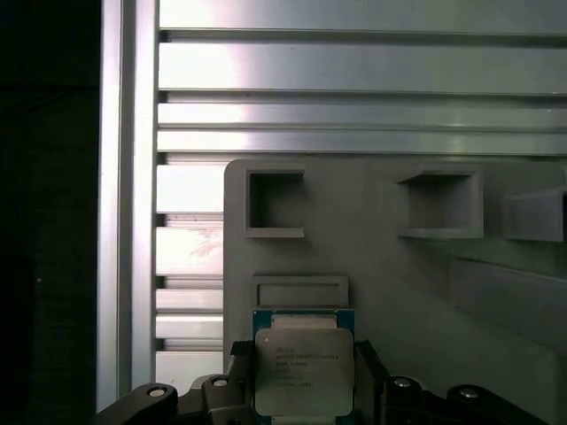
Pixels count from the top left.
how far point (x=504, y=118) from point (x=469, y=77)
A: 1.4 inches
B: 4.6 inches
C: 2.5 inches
A
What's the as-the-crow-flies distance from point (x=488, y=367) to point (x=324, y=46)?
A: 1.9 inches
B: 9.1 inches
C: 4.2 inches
B
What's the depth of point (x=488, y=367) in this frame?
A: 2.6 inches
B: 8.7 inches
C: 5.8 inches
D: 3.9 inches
B
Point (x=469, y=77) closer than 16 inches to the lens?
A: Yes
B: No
A
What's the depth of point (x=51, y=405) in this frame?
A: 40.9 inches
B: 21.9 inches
A
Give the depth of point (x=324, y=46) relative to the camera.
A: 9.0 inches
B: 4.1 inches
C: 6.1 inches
A
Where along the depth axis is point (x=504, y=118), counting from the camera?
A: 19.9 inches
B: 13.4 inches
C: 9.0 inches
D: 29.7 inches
C
